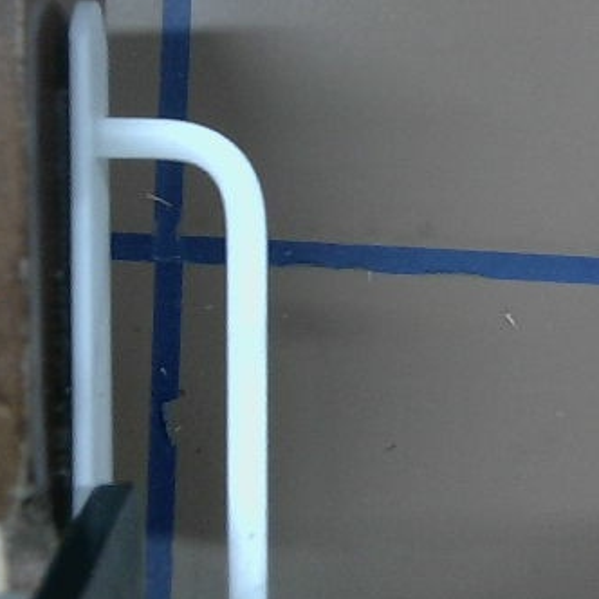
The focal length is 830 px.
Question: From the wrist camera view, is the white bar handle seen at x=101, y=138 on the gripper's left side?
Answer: yes

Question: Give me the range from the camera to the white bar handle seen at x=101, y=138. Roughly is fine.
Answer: 0.15 m

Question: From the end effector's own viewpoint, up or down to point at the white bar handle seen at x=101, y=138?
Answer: up

